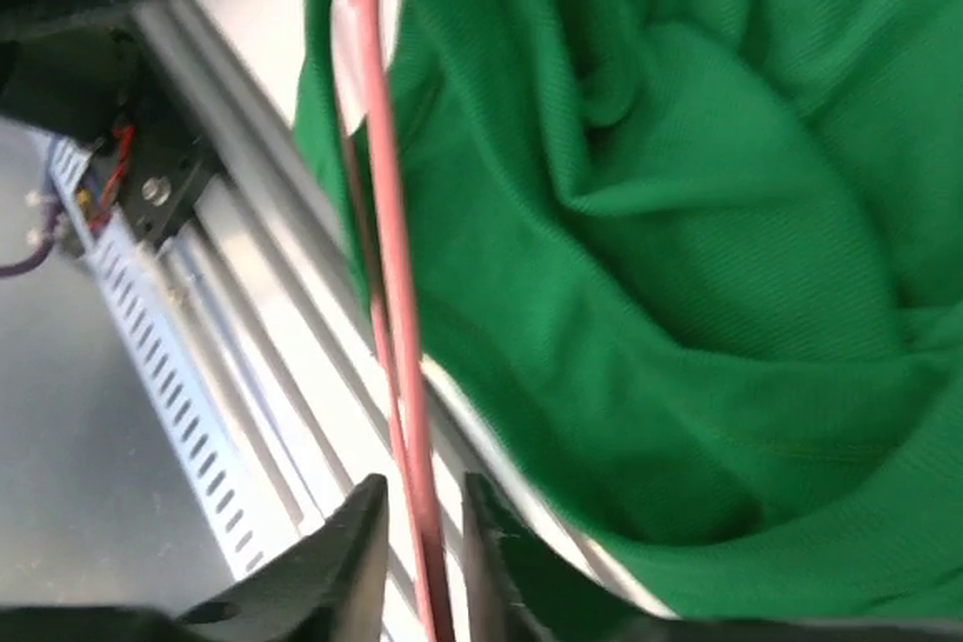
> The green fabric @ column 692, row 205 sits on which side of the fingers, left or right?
Right for the green fabric @ column 692, row 205.
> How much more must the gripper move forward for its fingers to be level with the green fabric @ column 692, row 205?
It's 0.058 metres.
